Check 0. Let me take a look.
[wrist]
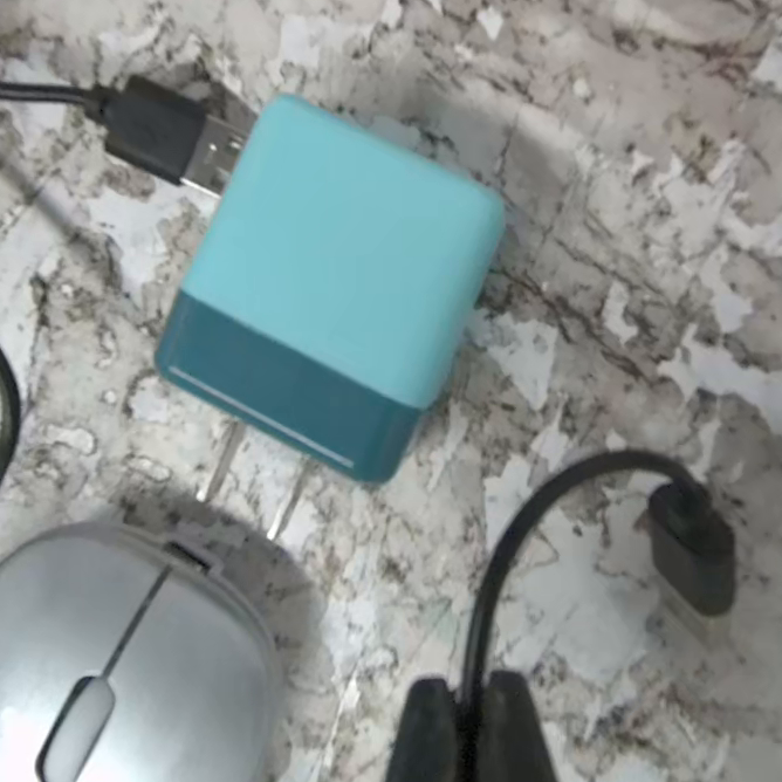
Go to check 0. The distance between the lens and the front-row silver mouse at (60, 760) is 121 mm.
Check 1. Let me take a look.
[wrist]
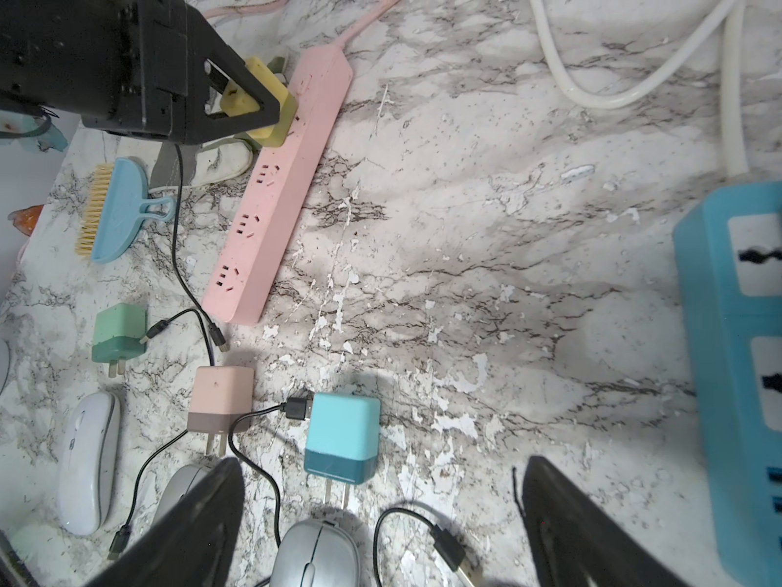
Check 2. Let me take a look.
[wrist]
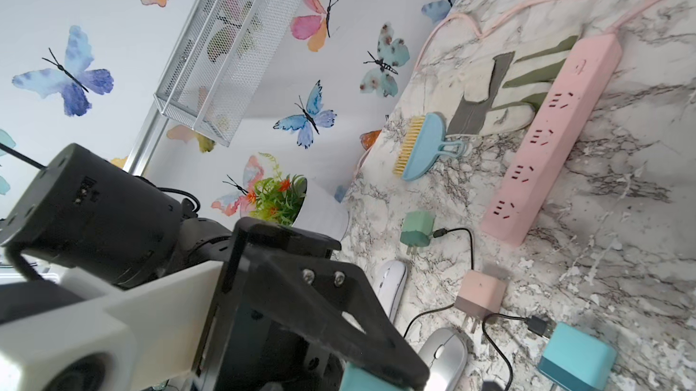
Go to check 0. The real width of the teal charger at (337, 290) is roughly 41 mm.
